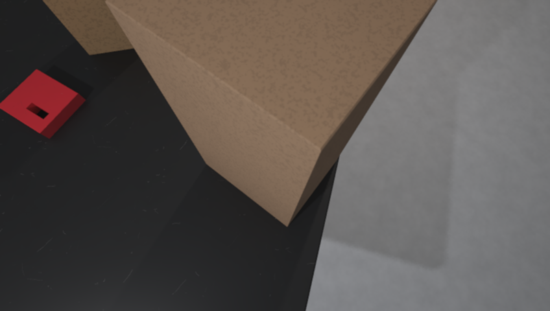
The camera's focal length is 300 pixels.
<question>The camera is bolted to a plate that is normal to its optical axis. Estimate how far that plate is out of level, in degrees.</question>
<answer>20 deg</answer>
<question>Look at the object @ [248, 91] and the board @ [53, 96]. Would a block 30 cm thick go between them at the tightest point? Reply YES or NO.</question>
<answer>NO</answer>
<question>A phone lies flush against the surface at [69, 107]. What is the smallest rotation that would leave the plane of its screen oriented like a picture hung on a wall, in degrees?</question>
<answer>1 deg</answer>
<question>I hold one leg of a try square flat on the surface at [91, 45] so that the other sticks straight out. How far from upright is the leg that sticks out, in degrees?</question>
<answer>90 deg</answer>
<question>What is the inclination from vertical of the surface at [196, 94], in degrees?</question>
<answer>0 deg</answer>
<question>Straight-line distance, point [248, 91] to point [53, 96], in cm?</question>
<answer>38 cm</answer>
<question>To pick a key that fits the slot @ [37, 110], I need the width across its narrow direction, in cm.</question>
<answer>1 cm</answer>
